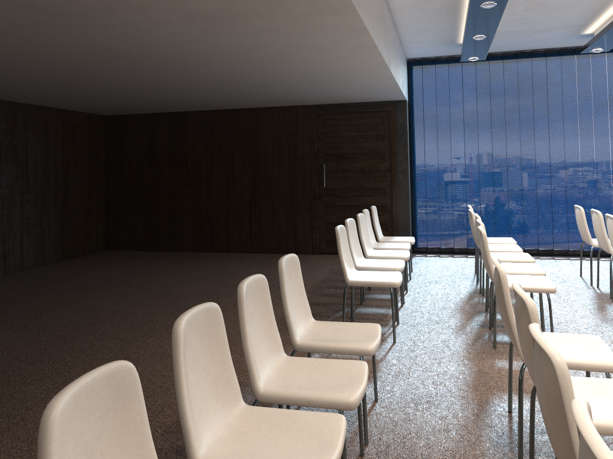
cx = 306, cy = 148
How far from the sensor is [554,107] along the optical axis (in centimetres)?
794

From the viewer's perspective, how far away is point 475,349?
3977 millimetres

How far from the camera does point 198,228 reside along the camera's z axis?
908 cm

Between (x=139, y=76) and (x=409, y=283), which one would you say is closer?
(x=139, y=76)

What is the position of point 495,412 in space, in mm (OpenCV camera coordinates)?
(1072, 1493, 2967)

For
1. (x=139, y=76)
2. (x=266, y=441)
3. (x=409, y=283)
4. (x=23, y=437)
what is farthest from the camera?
(x=409, y=283)

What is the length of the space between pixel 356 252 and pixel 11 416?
3163mm

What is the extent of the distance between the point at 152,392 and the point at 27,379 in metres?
0.96

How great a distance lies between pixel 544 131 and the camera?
314 inches

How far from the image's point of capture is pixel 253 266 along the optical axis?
25.1 ft

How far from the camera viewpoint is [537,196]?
794cm

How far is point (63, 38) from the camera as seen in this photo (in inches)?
162

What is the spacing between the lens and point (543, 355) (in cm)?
150

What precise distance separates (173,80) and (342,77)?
6.45 feet

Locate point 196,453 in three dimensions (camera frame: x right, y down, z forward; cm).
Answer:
(-35, 97, 167)

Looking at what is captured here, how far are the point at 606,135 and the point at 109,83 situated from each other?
6958 mm

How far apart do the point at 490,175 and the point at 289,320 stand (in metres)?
6.13

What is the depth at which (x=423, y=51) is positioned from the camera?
795 cm

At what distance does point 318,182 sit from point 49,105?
4364 mm

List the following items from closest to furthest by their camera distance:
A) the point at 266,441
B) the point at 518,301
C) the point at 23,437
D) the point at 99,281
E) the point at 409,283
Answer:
the point at 266,441
the point at 518,301
the point at 23,437
the point at 409,283
the point at 99,281

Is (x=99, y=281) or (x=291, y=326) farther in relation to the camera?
(x=99, y=281)

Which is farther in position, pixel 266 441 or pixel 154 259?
pixel 154 259

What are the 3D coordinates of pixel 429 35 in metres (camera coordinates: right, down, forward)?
(1.65, -1.51, 7.02)
